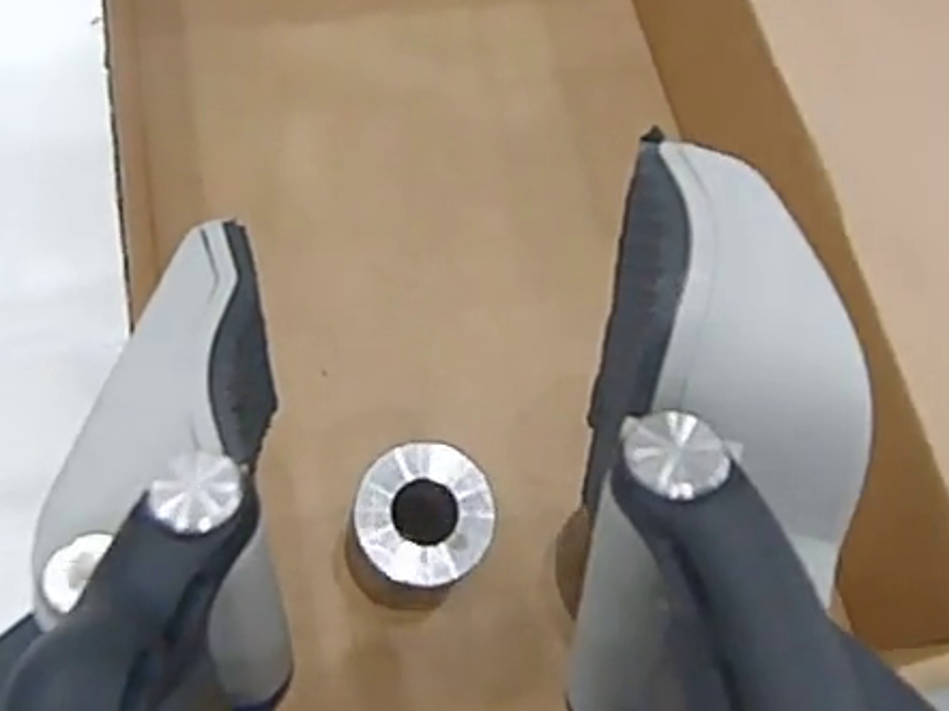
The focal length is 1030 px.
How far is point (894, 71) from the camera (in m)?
0.38
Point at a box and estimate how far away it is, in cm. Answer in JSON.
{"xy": [396, 37], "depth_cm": 39.9}
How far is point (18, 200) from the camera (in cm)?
35.2
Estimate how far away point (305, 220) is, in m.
0.36
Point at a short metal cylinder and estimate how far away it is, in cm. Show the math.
Pixel: (424, 503)
Edge pixels: (420, 441), (420, 606)
Apparent size = 606 - 441 = 165 px
True size ~ 4.6 cm
Depth = focal length * true size / apparent size = 1030 * 4.6 / 165 = 28.7 cm
